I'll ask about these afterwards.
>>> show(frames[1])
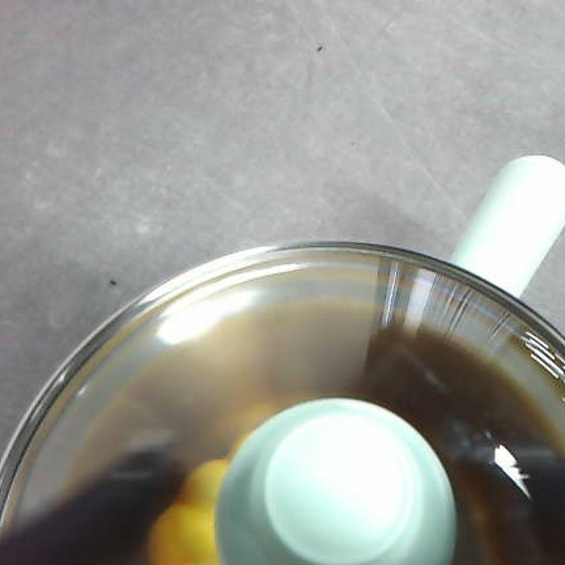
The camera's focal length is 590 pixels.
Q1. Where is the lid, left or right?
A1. Right.

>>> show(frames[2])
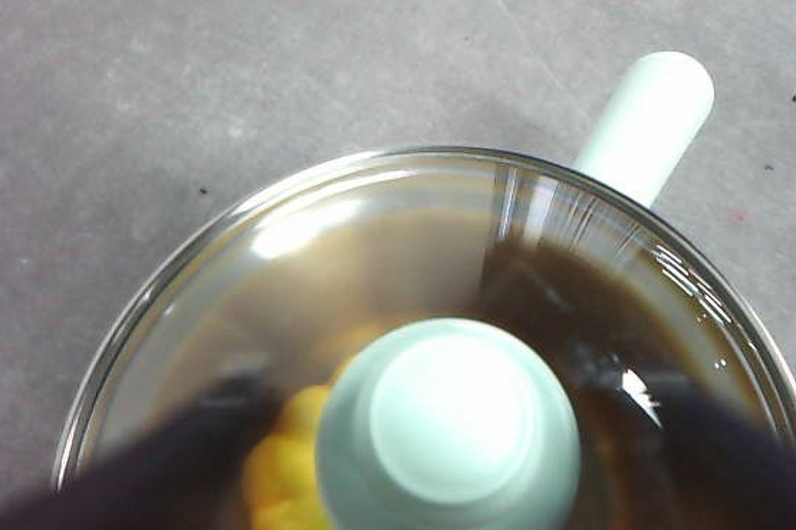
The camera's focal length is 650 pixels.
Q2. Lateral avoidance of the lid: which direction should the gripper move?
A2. Left.

